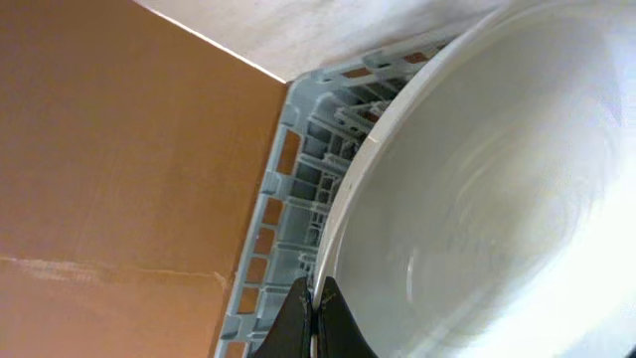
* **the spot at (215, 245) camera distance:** 61.4cm
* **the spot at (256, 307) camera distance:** 42.5cm
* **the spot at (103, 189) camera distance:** 50.1cm
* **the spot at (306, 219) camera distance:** 45.1cm
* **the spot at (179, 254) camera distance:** 57.6cm
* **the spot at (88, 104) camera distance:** 48.2cm
